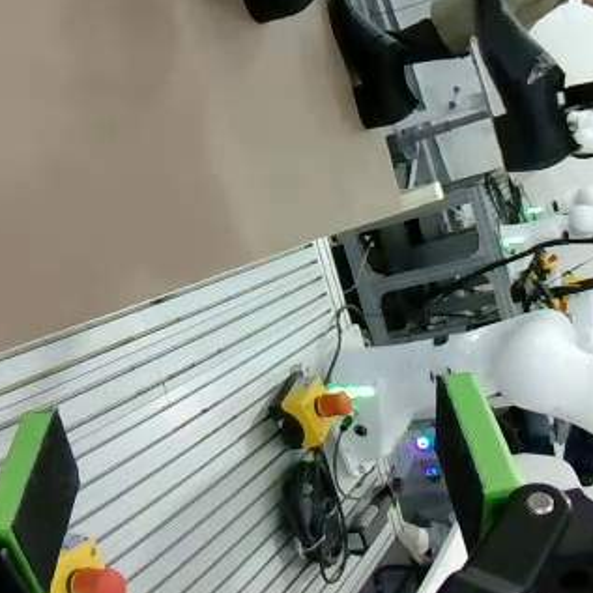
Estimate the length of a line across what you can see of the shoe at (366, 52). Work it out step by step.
Physical size ≈ 9.6 cm
Edge pixels: (345, 59), (399, 42)
Size in pixels = sqrt((399 - 345)^2 + (59 - 42)^2) = 57 px
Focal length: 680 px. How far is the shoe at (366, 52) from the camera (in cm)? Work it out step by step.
Depth = focal length * physical size / size in pixels = 680 * 9.6 / 57 = 114.5 cm
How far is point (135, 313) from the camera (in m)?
0.770
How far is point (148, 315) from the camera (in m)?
0.784
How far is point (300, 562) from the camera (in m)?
0.915
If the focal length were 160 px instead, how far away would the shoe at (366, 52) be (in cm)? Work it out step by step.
Depth = focal length * physical size / size in pixels = 160 * 9.6 / 57 = 26.9 cm
